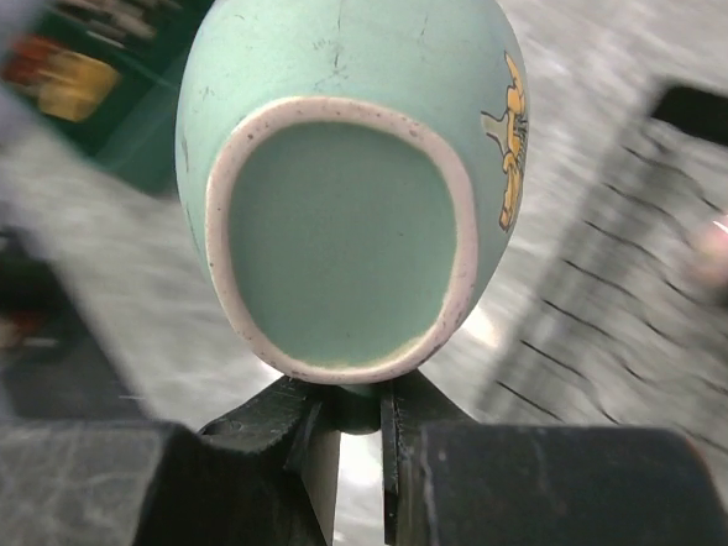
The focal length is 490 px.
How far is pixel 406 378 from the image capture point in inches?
3.92

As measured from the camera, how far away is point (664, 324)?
0.35 metres

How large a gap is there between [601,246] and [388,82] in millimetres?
370

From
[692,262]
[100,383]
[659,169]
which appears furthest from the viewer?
[100,383]

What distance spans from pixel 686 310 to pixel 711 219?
78mm

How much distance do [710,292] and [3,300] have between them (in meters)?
0.66

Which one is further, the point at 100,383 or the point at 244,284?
the point at 100,383

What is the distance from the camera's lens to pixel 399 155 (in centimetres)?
6.8

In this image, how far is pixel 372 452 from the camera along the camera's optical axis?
0.39m

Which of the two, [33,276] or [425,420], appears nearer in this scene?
[425,420]

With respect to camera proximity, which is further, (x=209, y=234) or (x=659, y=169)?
(x=659, y=169)

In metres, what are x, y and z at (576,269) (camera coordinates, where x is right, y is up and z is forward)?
(0.172, 0.003, 0.386)

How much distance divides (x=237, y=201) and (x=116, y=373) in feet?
1.63

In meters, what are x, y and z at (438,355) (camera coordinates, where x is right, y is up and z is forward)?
(0.061, -0.068, 0.399)

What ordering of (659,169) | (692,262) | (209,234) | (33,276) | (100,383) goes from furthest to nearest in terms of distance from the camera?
(33,276)
(100,383)
(659,169)
(692,262)
(209,234)

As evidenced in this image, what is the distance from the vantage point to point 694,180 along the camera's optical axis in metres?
0.38

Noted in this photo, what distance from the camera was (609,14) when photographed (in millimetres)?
455

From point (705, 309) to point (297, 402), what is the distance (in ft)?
1.21

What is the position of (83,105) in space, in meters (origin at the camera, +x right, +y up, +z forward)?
(-0.311, 0.186, 0.544)

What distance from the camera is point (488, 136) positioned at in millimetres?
76

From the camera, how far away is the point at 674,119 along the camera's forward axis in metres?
0.37

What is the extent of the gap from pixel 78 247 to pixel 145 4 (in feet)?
0.98

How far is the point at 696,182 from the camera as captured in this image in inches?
14.90
